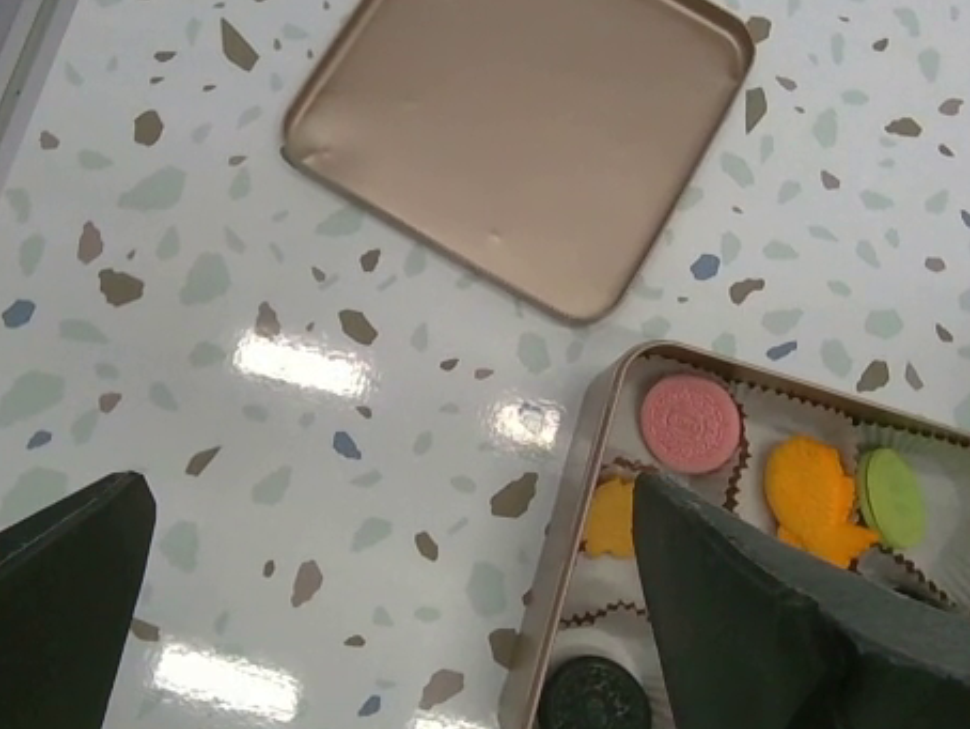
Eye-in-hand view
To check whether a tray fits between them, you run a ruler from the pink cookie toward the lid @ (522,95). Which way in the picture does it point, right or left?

Left.

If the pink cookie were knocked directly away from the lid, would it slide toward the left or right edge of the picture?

Right.

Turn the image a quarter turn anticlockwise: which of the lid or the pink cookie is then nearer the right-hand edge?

The pink cookie.

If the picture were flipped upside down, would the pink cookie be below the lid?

No.

